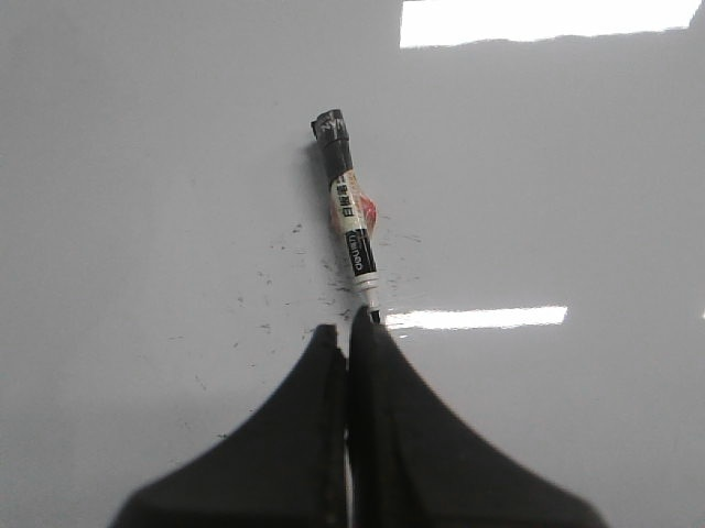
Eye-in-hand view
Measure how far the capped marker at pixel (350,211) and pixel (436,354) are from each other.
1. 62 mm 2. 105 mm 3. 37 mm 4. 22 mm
2
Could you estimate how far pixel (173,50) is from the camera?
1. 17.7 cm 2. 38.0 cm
2
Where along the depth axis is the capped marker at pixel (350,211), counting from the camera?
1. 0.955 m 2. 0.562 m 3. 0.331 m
3
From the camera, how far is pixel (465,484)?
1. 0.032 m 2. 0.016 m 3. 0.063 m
3
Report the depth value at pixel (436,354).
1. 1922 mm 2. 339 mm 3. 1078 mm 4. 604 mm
2
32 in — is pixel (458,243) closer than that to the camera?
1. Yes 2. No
1
